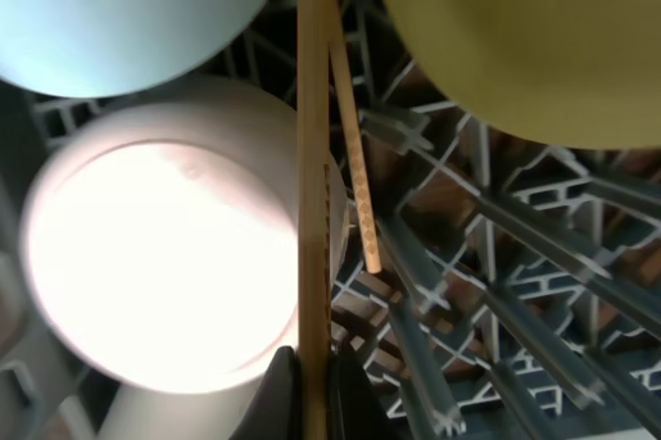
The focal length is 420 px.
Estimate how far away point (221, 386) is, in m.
0.144
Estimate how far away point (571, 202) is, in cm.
20.5
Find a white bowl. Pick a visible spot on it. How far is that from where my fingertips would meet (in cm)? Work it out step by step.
Where the fingertips would meet: pixel (306, 381), depth ~ 9.5 cm
White bowl: pixel (161, 217), depth ~ 12.3 cm
Forward = object depth - fingertip depth = 12.3 - 9.5 = 2.8 cm
Right of the fingertips ~ -4.3 cm
Down from the fingertips ~ -3.8 cm
Distance = sqrt(forward**2 + right**2 + down**2) = sqrt(2.8**2 + (-4.3)**2 + (-3.8)**2) = 6.4 cm
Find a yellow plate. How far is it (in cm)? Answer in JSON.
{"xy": [583, 72], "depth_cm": 10.6}
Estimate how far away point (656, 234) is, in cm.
20.5
